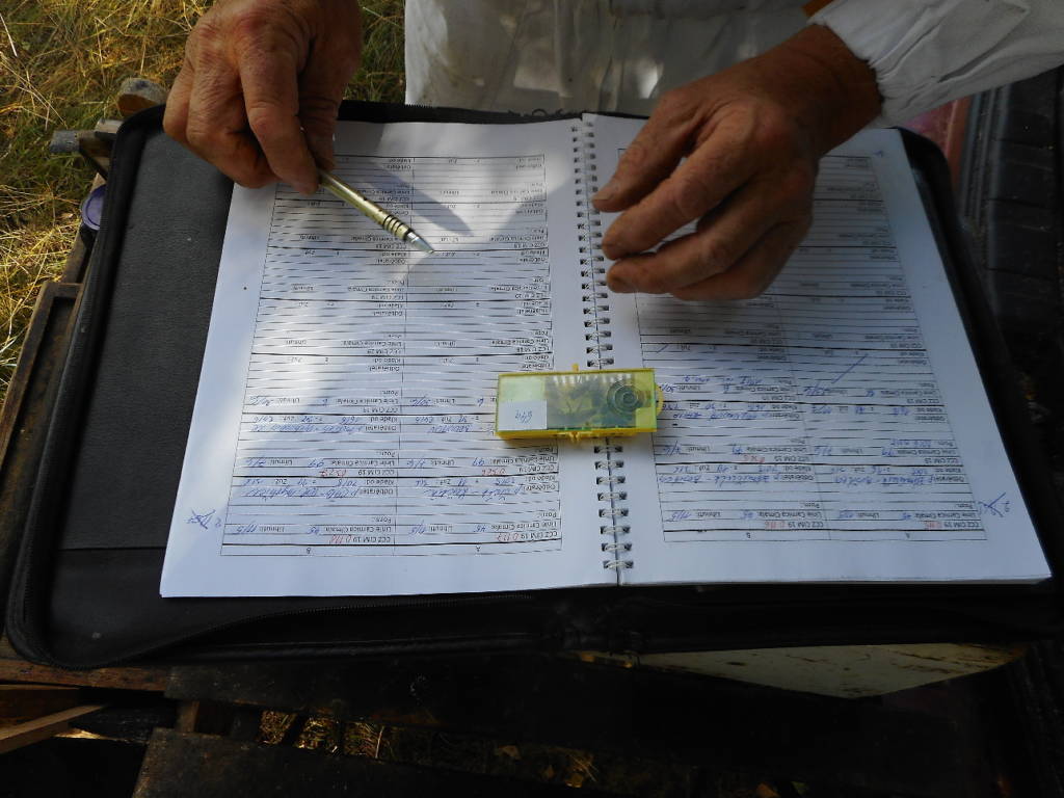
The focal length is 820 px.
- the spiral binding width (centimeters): 1.5
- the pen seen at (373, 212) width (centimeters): 0.9
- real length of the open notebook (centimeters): 42.4
